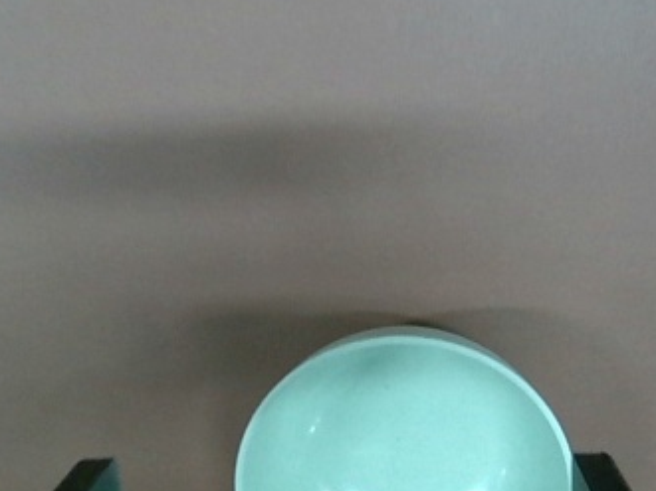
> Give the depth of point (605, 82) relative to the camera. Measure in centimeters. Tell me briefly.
Close to 30cm.
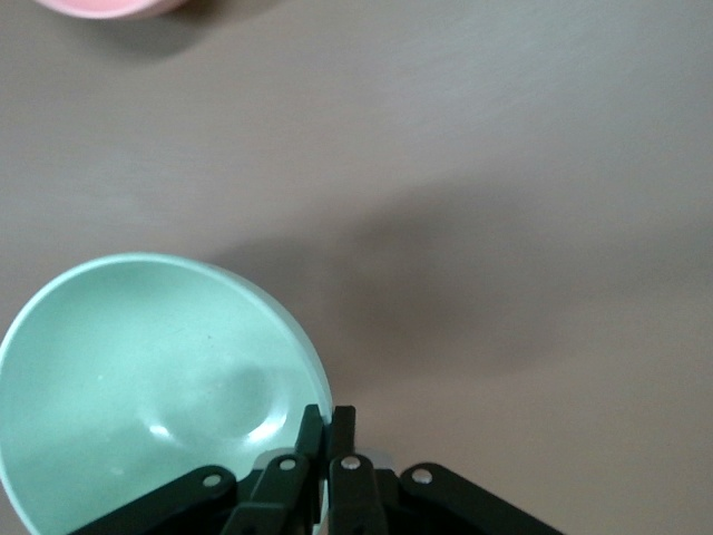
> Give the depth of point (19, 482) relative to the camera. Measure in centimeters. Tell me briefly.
Close to 14cm.
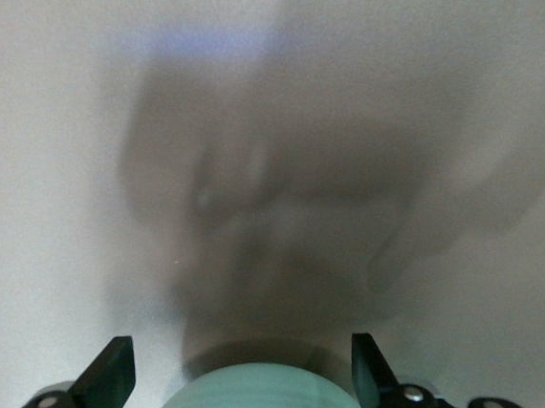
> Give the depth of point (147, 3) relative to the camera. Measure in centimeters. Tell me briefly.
Close to 11cm.
